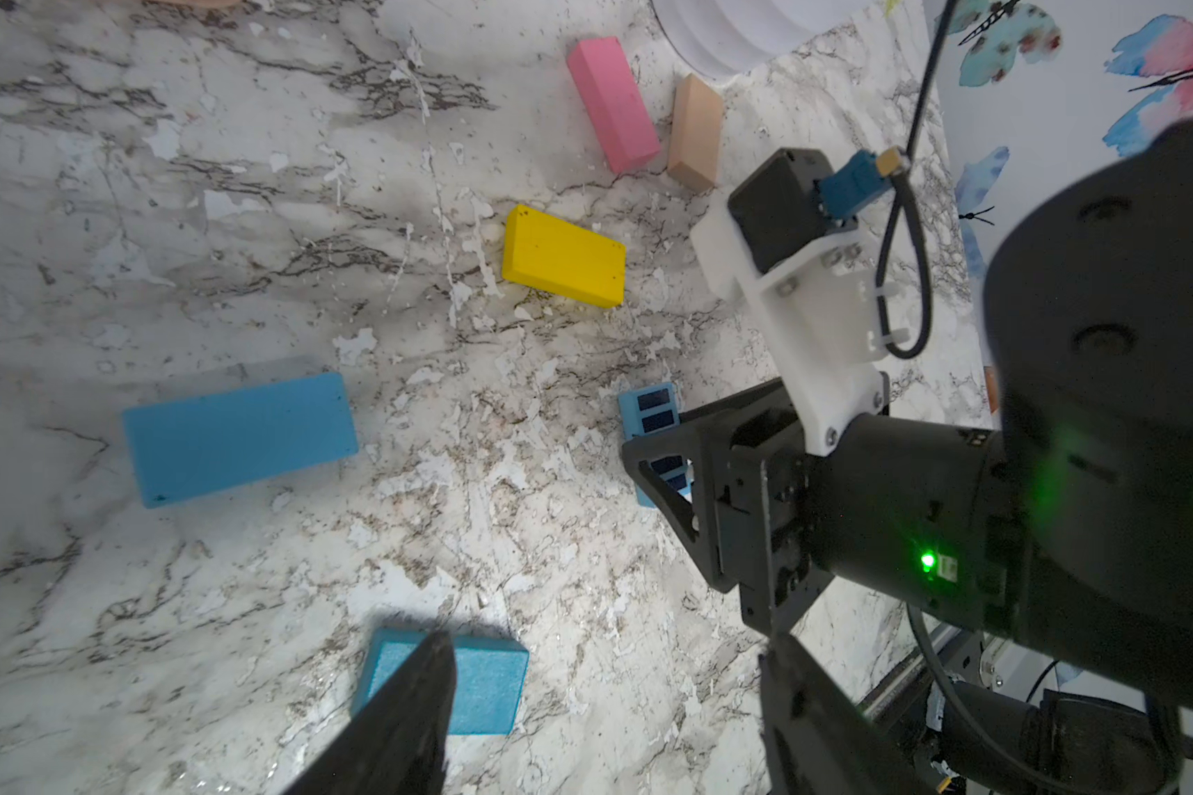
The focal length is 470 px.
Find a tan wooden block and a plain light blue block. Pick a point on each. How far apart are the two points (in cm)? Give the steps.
Tan wooden block: pixel (698, 106), depth ~ 29.4 cm
Plain light blue block: pixel (211, 442), depth ~ 14.9 cm
Offset in the image plane ~ 25.8 cm
Depth offset = 29.4 - 14.9 = 14.5 cm
Straight-line distance = sqrt(offset in the image plane**2 + depth offset**2) = sqrt(25.8**2 + 14.5**2) = 29.6 cm
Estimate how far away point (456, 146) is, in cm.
21.7
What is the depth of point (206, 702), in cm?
15.3
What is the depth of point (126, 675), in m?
0.143
